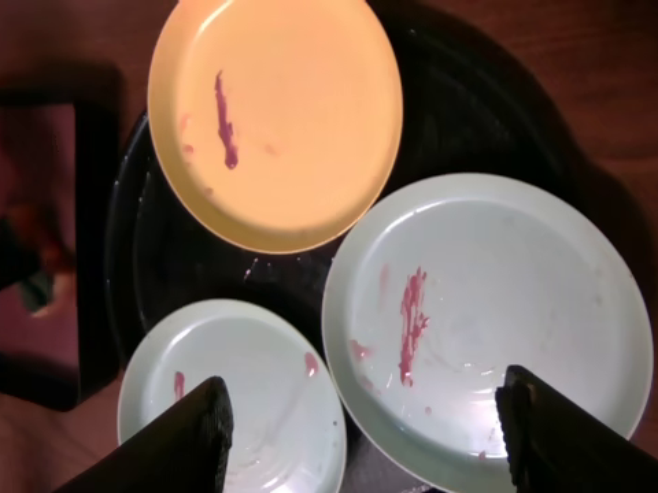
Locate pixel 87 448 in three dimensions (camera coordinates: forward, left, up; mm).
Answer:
(441, 233, -196)

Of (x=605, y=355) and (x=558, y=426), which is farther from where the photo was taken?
(x=605, y=355)

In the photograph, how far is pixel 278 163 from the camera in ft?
1.017

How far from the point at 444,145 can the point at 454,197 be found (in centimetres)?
3.7

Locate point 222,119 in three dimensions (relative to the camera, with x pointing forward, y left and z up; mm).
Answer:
(320, 75, 90)

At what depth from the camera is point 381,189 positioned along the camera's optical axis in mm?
264

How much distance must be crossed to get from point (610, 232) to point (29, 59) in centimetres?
49.4

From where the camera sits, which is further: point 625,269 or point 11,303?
point 11,303

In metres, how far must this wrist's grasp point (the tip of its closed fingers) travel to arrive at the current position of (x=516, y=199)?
0.180

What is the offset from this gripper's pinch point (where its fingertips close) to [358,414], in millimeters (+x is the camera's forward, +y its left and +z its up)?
(193, -14, -74)

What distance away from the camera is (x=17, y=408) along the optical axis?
1.582 feet

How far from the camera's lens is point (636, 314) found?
0.203 m

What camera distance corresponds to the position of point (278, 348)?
1.069 ft

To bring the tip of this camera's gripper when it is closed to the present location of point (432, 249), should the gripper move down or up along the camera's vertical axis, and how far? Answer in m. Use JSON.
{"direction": "up", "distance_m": 0.032}

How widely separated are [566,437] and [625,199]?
221 millimetres

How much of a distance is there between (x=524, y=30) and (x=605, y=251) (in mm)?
135

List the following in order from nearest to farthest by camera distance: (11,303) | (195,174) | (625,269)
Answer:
1. (625,269)
2. (195,174)
3. (11,303)

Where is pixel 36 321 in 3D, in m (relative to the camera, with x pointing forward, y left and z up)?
(0.443, 0.282, -0.072)

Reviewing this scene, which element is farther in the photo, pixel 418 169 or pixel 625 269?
pixel 418 169

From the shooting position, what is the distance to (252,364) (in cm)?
33.6

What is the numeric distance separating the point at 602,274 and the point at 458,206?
83 mm

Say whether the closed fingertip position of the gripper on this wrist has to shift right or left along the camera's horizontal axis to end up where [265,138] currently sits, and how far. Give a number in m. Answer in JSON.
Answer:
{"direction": "left", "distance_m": 0.049}

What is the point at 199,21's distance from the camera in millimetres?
300

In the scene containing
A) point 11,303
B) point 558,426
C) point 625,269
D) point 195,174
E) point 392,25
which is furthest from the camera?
point 11,303

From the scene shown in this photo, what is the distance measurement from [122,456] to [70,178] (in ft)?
1.323

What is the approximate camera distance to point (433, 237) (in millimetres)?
266

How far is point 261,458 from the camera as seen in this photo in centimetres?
33.8
